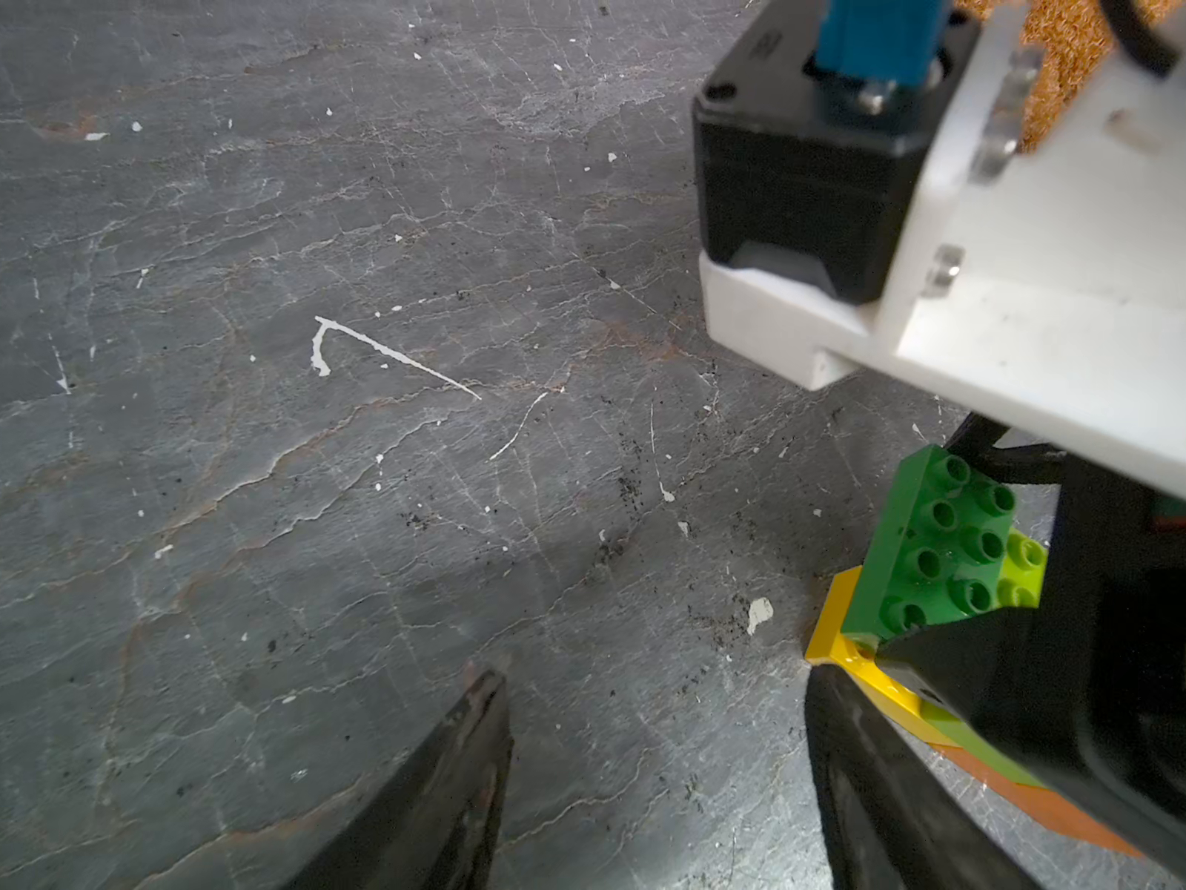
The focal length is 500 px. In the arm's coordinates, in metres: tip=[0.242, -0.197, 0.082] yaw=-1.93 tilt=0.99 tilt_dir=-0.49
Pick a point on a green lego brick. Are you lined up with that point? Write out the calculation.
Green lego brick: pixel (938, 545)
Going straight down, the gripper lands at: (620, 711)
Error right in the image: about 0.093 m
Error up in the image: about 0.042 m
Image right, in the arm's axes = (cos(yaw), sin(yaw)) = (cos(-1.93), sin(-1.93)) = (-0.352, -0.936)
Image up, in the arm's axes = (-sin(yaw), cos(yaw)) = (0.936, -0.352)
Move = error right * image right + error up * image up = 0.093 * (-0.352, -0.936) + 0.042 * (0.936, -0.352) = (0.007, -0.102) m
Target = tip + move = (0.242, -0.197) + (0.007, -0.102) = (0.249, -0.299) m
Length of the move = sqrt(0.007^2 + (-0.102)^2) = 0.102 m
Lined up (within 0.02 m)? 0.102 >= 0.02, so no
